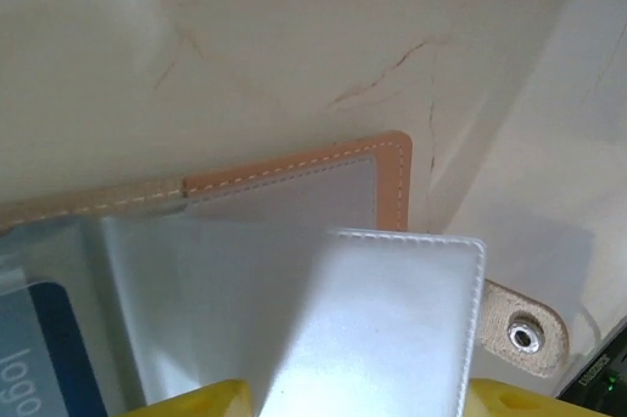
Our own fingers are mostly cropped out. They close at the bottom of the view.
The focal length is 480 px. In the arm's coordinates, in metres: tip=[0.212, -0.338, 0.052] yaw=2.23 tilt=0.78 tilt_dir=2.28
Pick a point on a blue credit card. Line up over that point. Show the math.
Blue credit card: at (28, 387)
Spot straight below the gripper: (355, 403)
Error right in the image ≈ -0.047 m
Error up in the image ≈ 0.020 m
Image right, in the arm's axes = (cos(yaw), sin(yaw)) = (cos(2.23), sin(2.23)) = (-0.612, 0.790)
Image up, in the arm's axes = (-sin(yaw), cos(yaw)) = (-0.790, -0.612)
Move = error right · image right + error up · image up = -0.047 · (-0.612, 0.790) + 0.020 · (-0.790, -0.612) = (0.013, -0.049) m
Goal = tip + move = (0.212, -0.338) + (0.013, -0.049) = (0.225, -0.387) m
Distance to move = √(0.013² + (-0.049)²) = 0.051 m
Lined up before moving (within 0.02 m)? 0.051 ≥ 0.02, so no
